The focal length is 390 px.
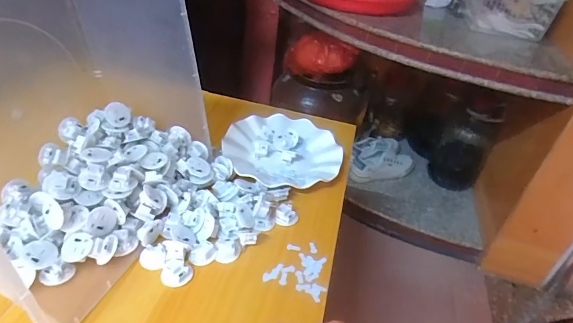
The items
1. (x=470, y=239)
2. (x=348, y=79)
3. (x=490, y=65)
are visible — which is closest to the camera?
(x=490, y=65)

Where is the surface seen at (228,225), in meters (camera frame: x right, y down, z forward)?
(-0.072, 0.078, 0.484)

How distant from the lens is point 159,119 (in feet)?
1.89

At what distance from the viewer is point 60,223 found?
1.387 ft

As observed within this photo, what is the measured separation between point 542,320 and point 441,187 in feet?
1.51

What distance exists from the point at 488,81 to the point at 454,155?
0.48 m

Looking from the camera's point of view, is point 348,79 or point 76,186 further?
point 348,79

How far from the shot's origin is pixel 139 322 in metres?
0.39

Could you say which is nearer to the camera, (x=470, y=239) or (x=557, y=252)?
(x=557, y=252)

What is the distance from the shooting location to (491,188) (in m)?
1.22

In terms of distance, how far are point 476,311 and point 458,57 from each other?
649mm

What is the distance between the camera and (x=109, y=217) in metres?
0.44

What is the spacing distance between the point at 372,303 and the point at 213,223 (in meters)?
0.72

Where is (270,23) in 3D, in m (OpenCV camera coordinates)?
(-0.053, -0.451, 1.280)

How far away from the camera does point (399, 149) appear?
1.40m

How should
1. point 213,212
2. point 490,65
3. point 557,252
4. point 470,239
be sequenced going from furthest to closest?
point 470,239 > point 557,252 > point 490,65 > point 213,212

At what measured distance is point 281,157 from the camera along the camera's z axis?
617 mm

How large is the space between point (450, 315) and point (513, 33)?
28.33 inches

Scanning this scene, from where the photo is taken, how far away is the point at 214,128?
29.39 inches

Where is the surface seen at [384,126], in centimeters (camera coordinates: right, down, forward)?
(37.8, -13.7, 151.9)

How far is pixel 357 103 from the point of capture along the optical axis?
137.9cm

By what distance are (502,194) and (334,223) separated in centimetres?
89.5

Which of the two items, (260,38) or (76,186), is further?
(260,38)
